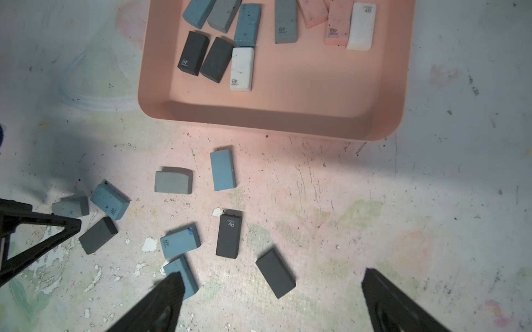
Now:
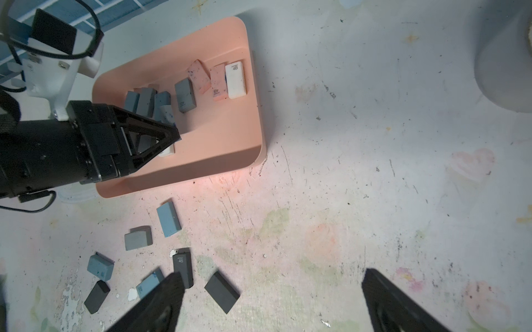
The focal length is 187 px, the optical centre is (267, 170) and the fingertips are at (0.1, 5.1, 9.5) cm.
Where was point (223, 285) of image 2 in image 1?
[281, 266]
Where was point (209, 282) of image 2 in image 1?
[262, 258]
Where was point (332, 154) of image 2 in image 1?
[453, 158]
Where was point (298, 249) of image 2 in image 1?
[381, 250]
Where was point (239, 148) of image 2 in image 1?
[338, 114]
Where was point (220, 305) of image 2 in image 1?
[272, 287]
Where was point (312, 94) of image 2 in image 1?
[451, 81]
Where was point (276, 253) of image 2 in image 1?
[353, 248]
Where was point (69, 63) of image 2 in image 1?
out of view
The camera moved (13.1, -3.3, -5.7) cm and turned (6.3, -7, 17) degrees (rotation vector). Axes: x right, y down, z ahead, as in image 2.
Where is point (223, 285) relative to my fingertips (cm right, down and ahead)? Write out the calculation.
Same point in image 1: (281, 266)
Lens distortion: small
Corrected for the turn = (281, 266) rotated by (-6.3, 7, -17) degrees = (339, 284)
Shift in x = 339 - 223 = 116 px
Pixels from centre = 339 - 267 = 72 px
Depth = (focal length × move right - pixels from centre × move ahead) / shift = (187 × 13.1 - 72 × (-5.7)) / 116 = (2449.7 - (-410.4)) / 116 = 2860.1 / 116 = 24.7 cm
Right of the camera ≈ -5.8 cm
Down from the camera ≈ 14.2 cm
From the fingertips = (right, down, depth) - fingertips = (-5.8, 14.2, 24.7) - (0.1, 5.1, 9.5) = (-5.9, 9.1, 15.2) cm
Would closing now pinch that exact spot? no
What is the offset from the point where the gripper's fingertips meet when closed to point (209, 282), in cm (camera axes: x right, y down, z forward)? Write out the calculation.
Same point in image 1: (262, 258)
Lens distortion: small
Corrected for the turn = (262, 258) rotated by (-6.3, 7, -17) degrees = (316, 280)
Shift in x = 316 - 209 = 107 px
Pixels from centre = 316 - 267 = 49 px
Depth = (focal length × move right - pixels from centre × move ahead) / shift = (187 × 13.1 - 49 × (-5.7)) / 107 = (2449.7 - (-279.3)) / 107 = 2729 / 107 = 25.5 cm
Right of the camera ≈ -8.0 cm
Down from the camera ≈ 14.3 cm
From the fingertips = (right, down, depth) - fingertips = (-8.0, 14.3, 25.5) - (0.1, 5.1, 9.5) = (-8.1, 9.2, 16.0) cm
Would closing now pinch that exact spot? no
